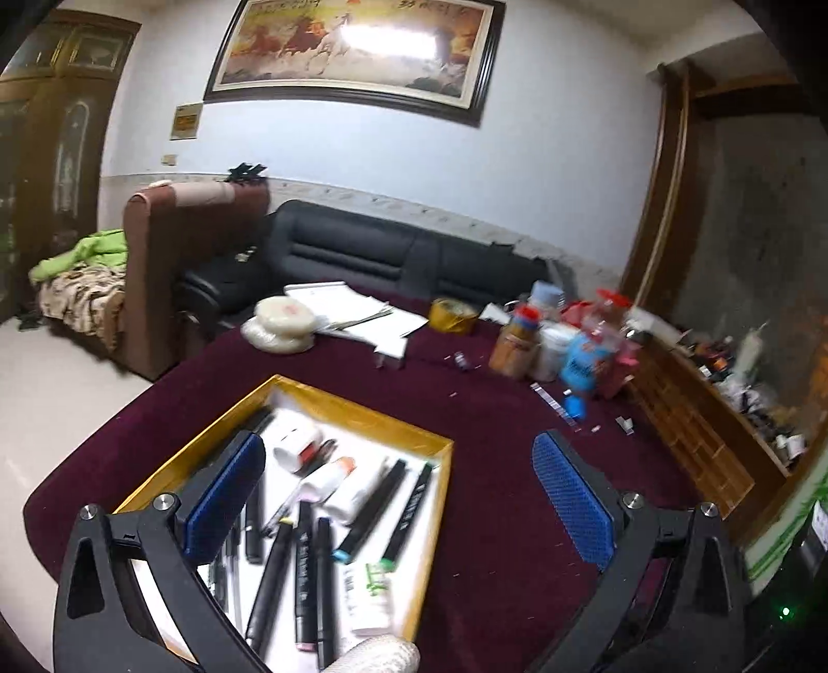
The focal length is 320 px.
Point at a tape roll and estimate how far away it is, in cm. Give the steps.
Location: (449, 316)
Edge pixels: (429, 311), (475, 321)
Span in the image = √((475 − 429)² + (321 − 311)²) = 47 px
Physical span ≈ 10.9 cm
Depth = focal length × physical span / span in the image = 320 × 10.9 / 47 = 74.2 cm
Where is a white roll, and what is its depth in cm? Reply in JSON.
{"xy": [343, 506], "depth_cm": 25.0}
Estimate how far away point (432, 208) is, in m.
1.736
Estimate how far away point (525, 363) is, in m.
0.591
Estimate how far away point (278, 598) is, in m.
0.170
